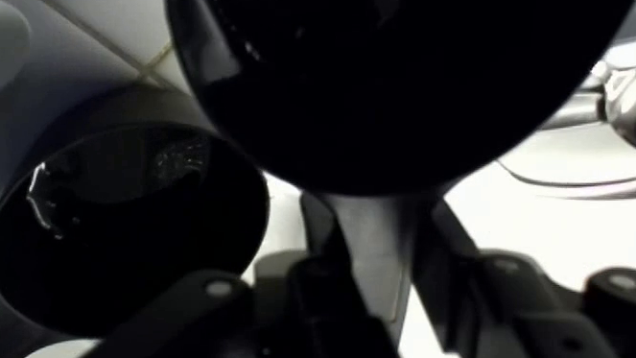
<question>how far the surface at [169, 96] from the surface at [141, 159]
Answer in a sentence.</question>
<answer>In the real scene, the surface at [169, 96] and the surface at [141, 159] are separated by 3.2 cm, point to point.</answer>
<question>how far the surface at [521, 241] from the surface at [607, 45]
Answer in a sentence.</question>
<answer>In the real scene, the surface at [521, 241] and the surface at [607, 45] are separated by 18.4 cm, point to point.</answer>
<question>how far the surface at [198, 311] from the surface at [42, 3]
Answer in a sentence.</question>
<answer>In the real scene, the surface at [198, 311] and the surface at [42, 3] are separated by 13.4 cm, point to point.</answer>
